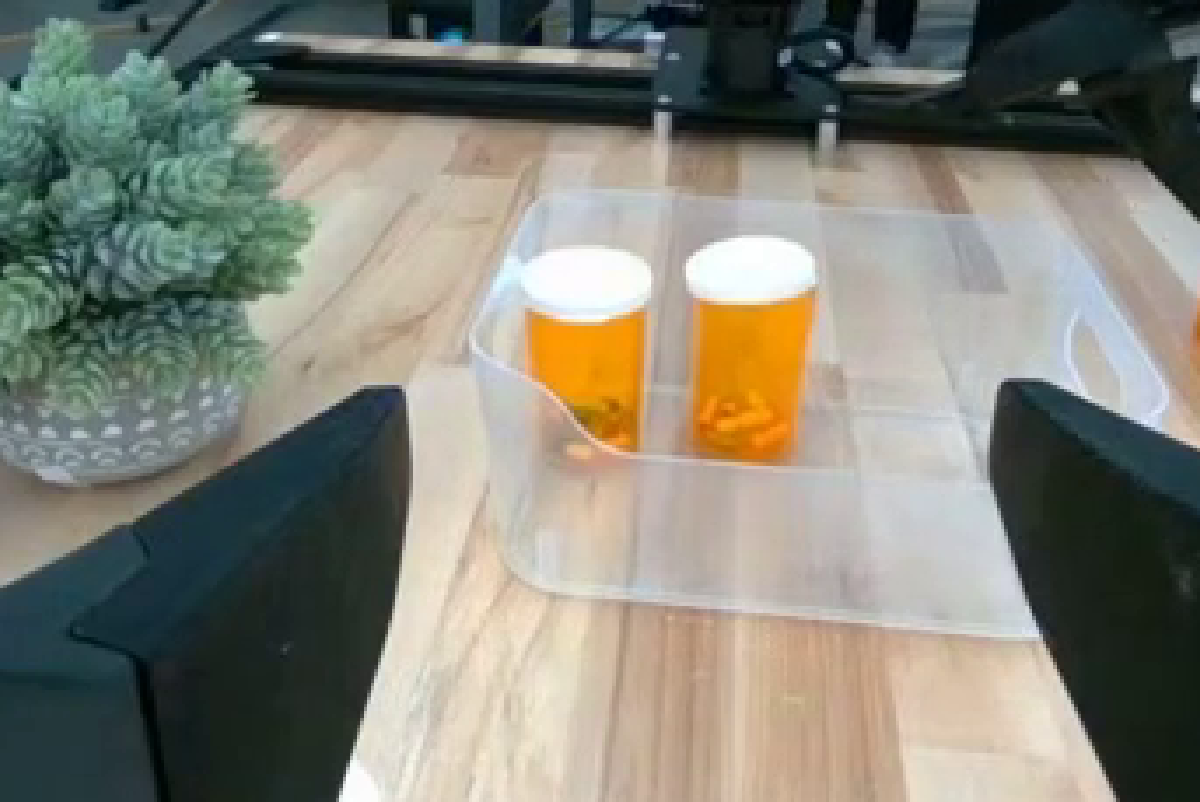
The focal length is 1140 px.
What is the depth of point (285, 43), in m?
0.911
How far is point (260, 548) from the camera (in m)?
0.073
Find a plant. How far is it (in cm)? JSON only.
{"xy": [54, 243], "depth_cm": 33.7}
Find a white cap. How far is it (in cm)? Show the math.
Pixel: (746, 267)
Endpoints: (683, 269), (816, 269)
Span in pixels = 816 - 683 = 133 px
True span ≈ 4.7 cm
Distance = focal length * true span / span in pixels = 1140 * 4.7 / 133 = 40.3 cm
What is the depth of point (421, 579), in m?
0.361
